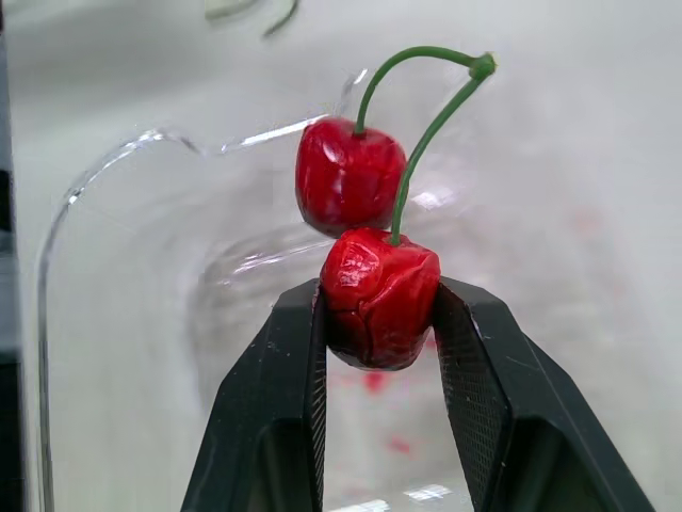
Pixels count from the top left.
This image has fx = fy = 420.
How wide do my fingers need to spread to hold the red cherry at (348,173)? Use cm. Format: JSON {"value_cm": 2.6}
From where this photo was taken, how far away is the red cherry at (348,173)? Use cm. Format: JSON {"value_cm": 10.0}
